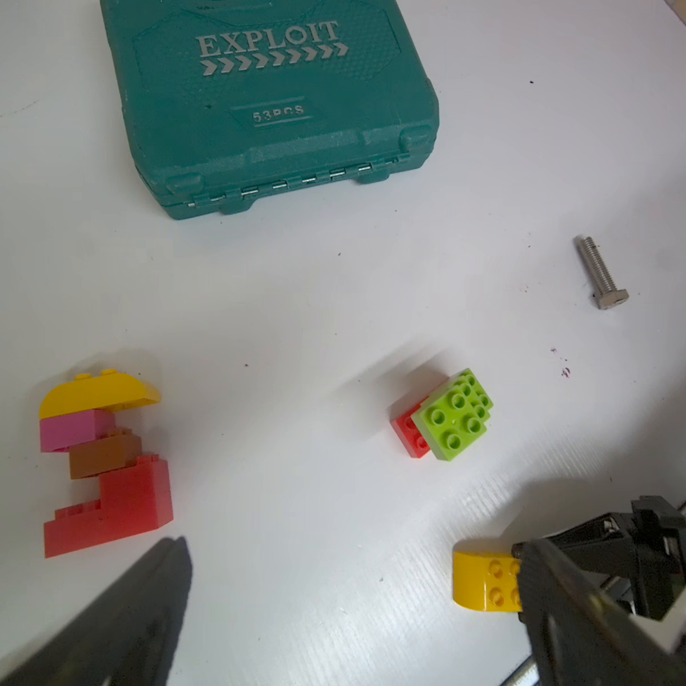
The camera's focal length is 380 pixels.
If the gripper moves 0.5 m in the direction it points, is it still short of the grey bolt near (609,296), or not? No
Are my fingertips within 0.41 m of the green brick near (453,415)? Yes
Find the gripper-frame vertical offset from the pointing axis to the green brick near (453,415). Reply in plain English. The gripper's vertical error to the green brick near (453,415), expressed in its own frame, is 6.4 cm down.
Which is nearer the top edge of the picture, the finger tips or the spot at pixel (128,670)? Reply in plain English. The finger tips are nearer the top of the picture than the spot at pixel (128,670).
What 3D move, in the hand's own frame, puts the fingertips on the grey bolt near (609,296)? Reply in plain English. In the end effector's own frame, reaching the grey bolt near (609,296) takes a move of 22.5 cm to the right, 3.0 cm down and 25.6 cm forward.
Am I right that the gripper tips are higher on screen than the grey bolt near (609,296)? No.
